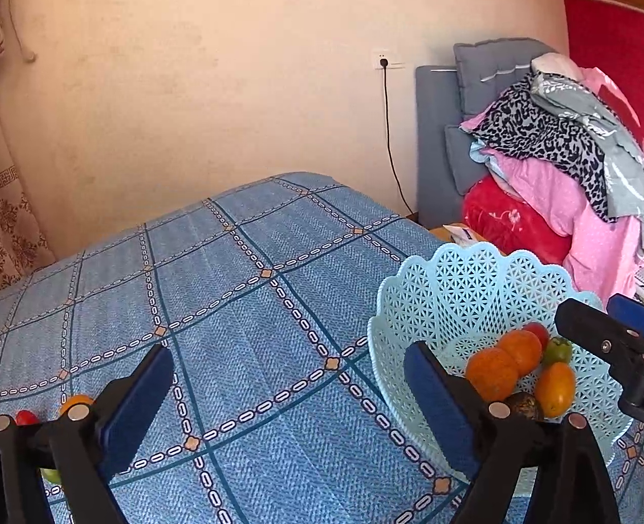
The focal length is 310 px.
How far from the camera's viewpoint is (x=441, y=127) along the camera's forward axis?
1.326 metres

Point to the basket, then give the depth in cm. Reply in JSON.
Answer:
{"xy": [454, 280], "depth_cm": 25.9}

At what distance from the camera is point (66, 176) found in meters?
0.789

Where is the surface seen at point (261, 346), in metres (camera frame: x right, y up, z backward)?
(-0.051, -0.073, -0.263)

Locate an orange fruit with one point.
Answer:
(75, 401)

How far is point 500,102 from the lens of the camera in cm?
116.6

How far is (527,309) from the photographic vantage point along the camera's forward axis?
0.238 meters

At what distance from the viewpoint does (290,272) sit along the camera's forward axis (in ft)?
1.100

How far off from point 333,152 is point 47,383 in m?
1.263

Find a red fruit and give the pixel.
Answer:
(25, 416)

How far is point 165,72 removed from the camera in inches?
32.18

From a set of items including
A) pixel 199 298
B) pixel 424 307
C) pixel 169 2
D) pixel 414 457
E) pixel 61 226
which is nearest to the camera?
pixel 414 457

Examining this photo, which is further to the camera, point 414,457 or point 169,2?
point 169,2

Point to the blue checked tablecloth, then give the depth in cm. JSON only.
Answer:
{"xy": [240, 304], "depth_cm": 30.3}

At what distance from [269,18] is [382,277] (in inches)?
42.45

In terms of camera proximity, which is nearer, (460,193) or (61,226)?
(61,226)

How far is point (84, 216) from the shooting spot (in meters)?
0.889

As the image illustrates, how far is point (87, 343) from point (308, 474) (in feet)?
0.884

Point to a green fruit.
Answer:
[51, 475]

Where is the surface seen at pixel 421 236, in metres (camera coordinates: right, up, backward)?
(0.121, 0.030, -0.366)

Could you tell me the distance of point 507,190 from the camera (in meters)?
1.164

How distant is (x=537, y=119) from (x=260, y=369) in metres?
1.453
